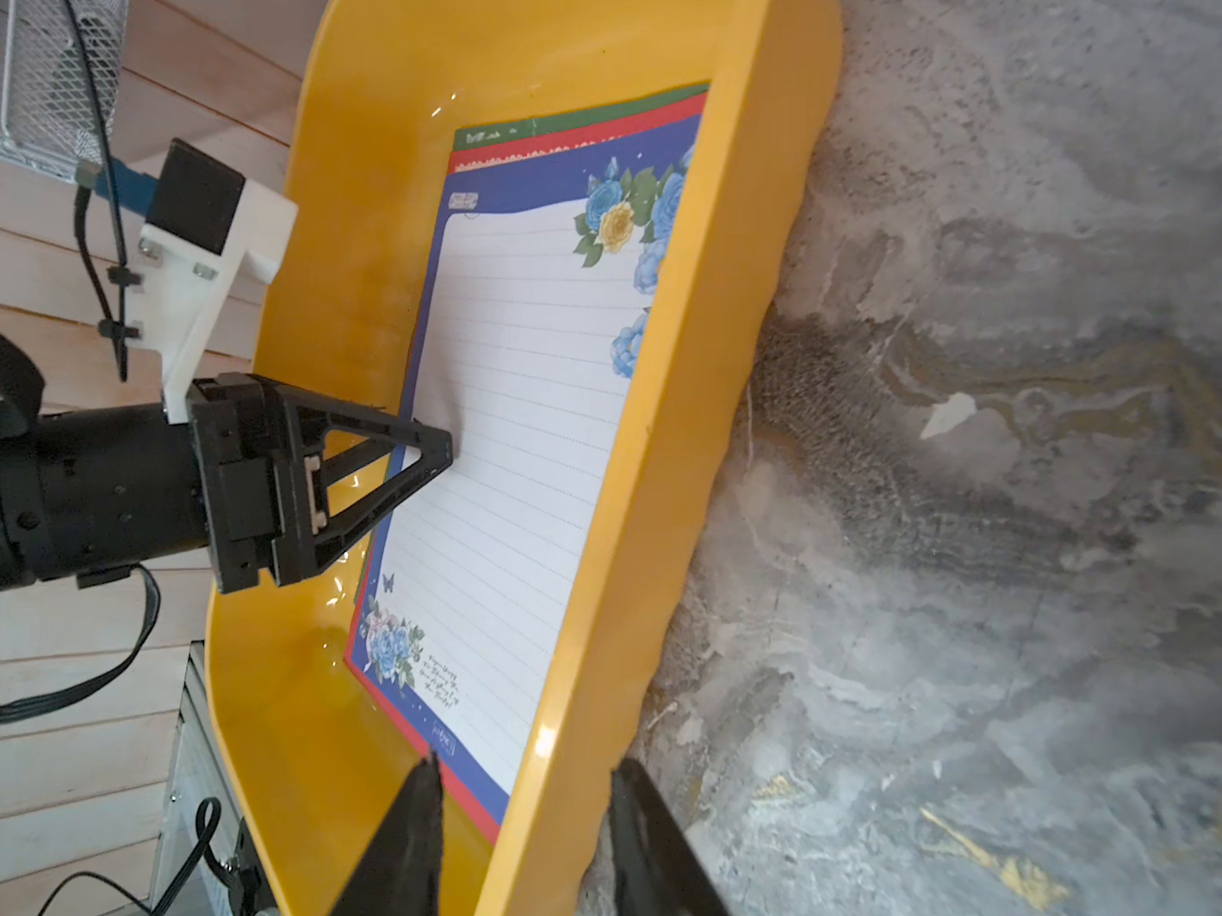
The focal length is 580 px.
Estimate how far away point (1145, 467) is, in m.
0.12
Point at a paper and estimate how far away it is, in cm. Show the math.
Location: (565, 188)
Opposite edges: (423, 748), (582, 113)
Apparent size = sqrt((582 - 423)^2 + (748 - 113)^2) = 655 px
True size ≈ 26.4 cm
Distance = focal length * true size / apparent size = 580 * 26.4 / 655 = 23.4 cm
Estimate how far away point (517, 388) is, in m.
0.24
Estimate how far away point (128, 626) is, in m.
0.53
